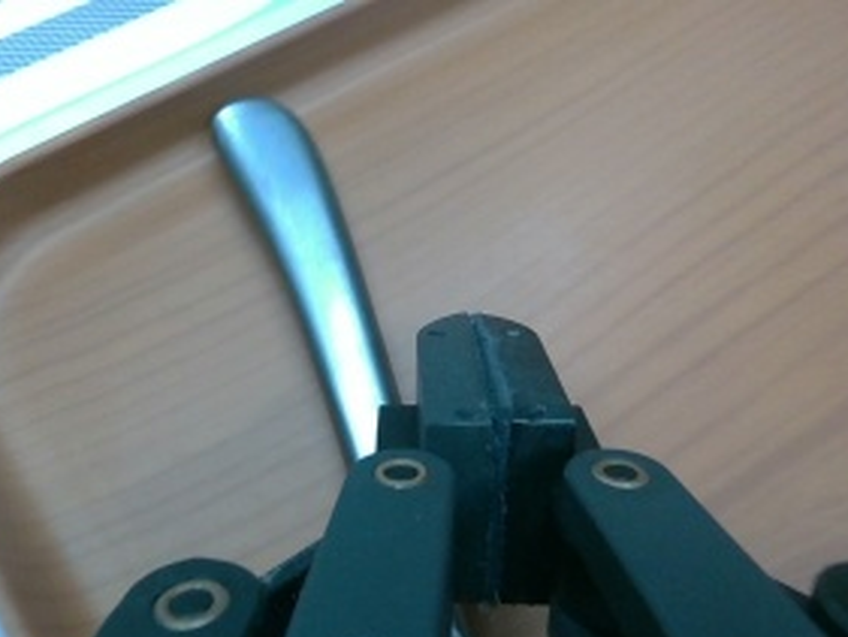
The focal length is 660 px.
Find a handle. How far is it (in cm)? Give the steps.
Location: (261, 134)
Edges: (290, 282), (355, 256)
Span in pixels = sqrt((355 - 290)^2 + (282 - 256)^2) = 70 px
True span: about 1.3 cm
Depth = focal length * true span / span in pixels = 660 * 1.3 / 70 = 12.3 cm
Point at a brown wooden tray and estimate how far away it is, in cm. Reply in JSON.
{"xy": [722, 188], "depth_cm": 13.5}
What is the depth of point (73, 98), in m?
0.141
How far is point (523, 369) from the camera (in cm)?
8.8
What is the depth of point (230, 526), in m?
0.104
